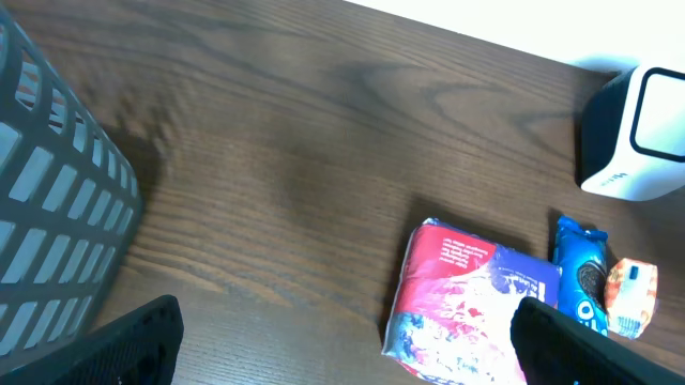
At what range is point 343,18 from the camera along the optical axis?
410mm

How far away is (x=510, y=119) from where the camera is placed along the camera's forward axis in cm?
40.3

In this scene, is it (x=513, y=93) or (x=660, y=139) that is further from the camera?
(x=513, y=93)

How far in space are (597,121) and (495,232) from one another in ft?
0.561

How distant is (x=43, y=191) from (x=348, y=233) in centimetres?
23.0

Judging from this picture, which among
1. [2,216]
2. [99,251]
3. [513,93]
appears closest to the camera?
[2,216]

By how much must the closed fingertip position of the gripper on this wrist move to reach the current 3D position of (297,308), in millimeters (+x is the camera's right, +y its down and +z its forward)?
(-43, 70, 217)

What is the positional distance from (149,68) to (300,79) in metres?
0.157

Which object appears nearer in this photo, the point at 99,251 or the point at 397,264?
the point at 99,251

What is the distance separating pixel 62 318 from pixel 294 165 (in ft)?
0.725

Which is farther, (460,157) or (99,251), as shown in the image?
(460,157)

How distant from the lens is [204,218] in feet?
1.061

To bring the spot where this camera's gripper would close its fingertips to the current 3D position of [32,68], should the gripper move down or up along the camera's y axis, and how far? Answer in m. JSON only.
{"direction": "up", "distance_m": 0.098}

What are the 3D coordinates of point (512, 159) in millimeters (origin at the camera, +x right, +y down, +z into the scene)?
(186, -38, 387)

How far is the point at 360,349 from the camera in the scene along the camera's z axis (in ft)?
1.016

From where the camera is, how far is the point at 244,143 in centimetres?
35.0

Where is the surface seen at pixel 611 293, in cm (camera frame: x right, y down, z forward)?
(24.0, 9.0, 31.0)

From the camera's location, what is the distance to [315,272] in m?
0.324

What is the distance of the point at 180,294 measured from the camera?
302 millimetres

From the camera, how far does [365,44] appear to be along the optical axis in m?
0.404

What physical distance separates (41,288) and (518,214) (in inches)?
16.18

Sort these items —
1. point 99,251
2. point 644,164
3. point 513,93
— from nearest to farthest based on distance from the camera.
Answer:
point 99,251, point 644,164, point 513,93

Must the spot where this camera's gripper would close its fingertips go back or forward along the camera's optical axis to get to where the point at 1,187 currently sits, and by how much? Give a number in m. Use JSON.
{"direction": "forward", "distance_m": 0.076}

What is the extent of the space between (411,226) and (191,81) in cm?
27.3

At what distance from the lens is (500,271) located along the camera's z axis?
0.930ft

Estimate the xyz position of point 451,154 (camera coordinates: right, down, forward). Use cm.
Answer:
(11.5, -4.2, 37.9)

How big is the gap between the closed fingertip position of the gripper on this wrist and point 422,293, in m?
0.195
